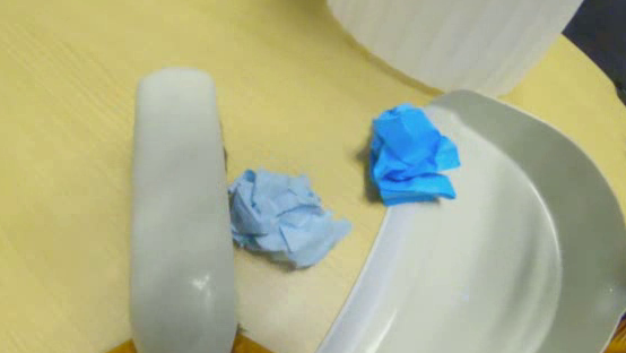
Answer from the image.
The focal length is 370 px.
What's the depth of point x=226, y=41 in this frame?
Roughly 239 mm.
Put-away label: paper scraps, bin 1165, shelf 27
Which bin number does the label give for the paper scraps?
Bin 1165
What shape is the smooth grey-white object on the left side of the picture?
It is long and narrow with a rounded end.
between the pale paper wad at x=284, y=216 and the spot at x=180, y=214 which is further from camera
The pale paper wad.
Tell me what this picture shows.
Two crumpled blue pieces of paper, one paler than the other, are by a whitish dustpan on a light wooden table, with a long grey-white object on the left and a white ribbed object at the top.
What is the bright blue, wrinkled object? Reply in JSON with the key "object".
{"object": "crumpled piece of paper"}
